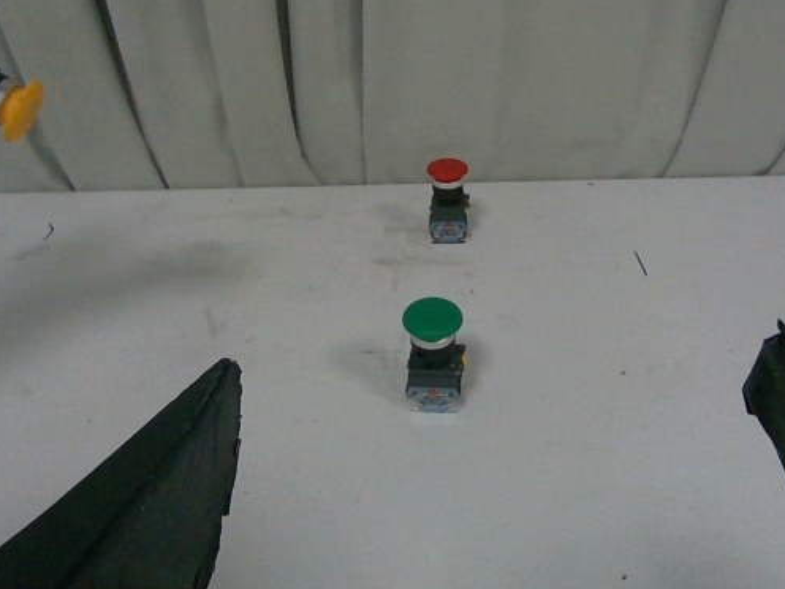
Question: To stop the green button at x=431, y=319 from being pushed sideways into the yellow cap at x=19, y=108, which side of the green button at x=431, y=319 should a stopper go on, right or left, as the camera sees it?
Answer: Left

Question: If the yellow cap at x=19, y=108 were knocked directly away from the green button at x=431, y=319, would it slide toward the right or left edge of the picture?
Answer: Left

